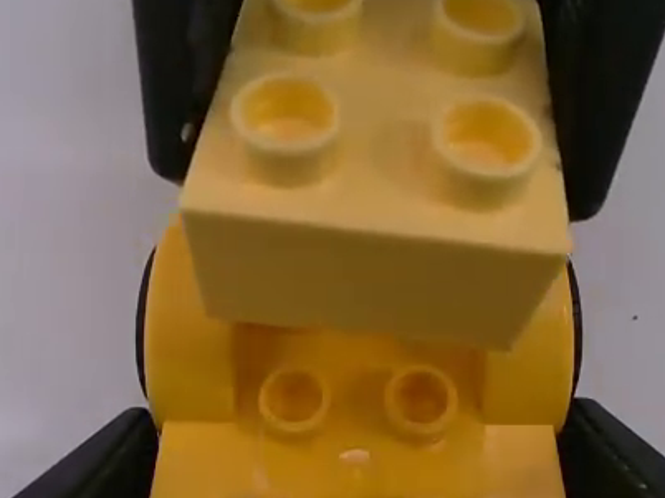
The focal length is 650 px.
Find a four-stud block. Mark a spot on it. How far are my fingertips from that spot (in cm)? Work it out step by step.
Where the fingertips would meet: at (358, 440), depth ≈ 9.5 cm
Four-stud block: at (382, 134), depth ≈ 5.7 cm
Forward = object depth − fingertip depth = 5.7 − 9.5 = -3.8 cm
Right of the fingertips ≈ 0.2 cm
Down from the fingertips ≈ -4.1 cm
Total distance = √(forward² + right² + down²) = √((-3.8)² + 0.2² + (-4.1)²) = 5.6 cm
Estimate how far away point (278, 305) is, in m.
0.061
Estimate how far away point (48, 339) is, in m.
0.113
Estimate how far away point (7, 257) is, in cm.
12.3
